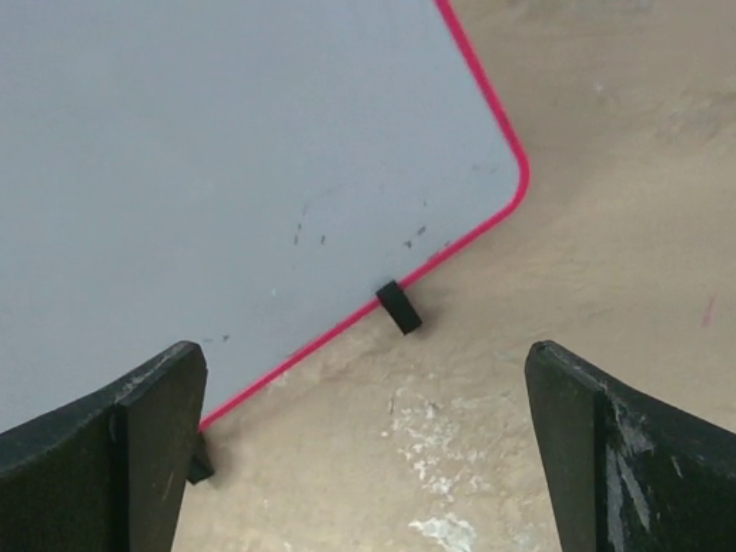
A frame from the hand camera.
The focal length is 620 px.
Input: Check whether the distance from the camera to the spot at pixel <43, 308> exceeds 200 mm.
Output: Yes.
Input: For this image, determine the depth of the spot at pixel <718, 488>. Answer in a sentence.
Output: The depth is 71 mm.
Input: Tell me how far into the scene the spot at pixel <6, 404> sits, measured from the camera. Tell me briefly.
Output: 330 mm, roughly.
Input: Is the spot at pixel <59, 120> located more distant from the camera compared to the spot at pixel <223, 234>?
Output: No.
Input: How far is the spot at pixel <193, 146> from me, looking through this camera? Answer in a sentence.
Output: The spot at pixel <193, 146> sits about 285 mm away.
